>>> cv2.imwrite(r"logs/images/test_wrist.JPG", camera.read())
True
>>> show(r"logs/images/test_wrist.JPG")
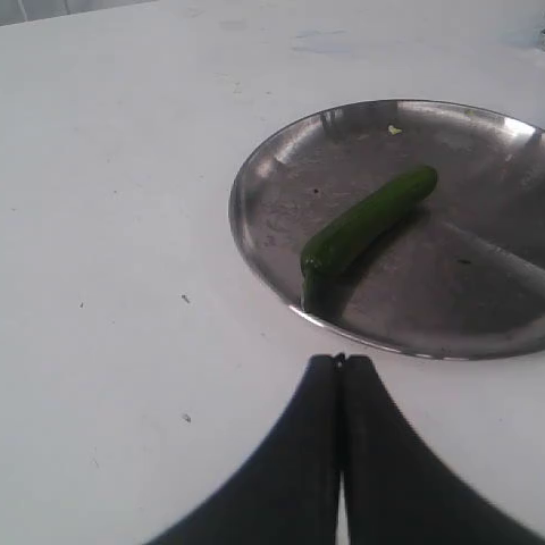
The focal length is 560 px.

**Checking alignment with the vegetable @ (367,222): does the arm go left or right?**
right

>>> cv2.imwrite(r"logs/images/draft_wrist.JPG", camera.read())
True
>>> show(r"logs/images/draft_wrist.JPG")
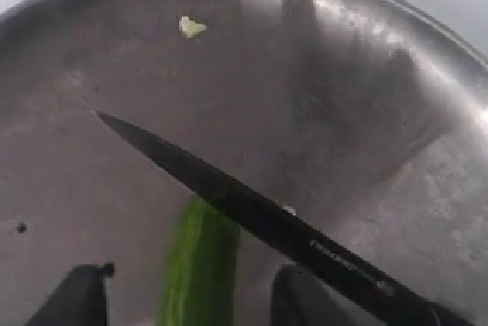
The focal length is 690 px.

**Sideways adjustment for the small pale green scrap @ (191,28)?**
right 0.2 centimeters

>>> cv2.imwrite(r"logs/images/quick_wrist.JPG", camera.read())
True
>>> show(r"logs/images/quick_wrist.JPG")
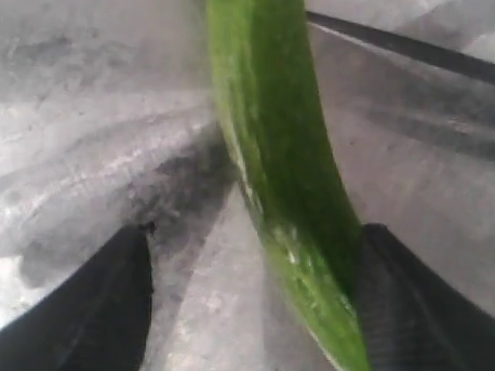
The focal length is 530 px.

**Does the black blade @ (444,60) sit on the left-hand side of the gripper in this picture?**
no

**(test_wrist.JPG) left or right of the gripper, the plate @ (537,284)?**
right

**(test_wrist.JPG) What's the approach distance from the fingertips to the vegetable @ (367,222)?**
19.9 centimeters

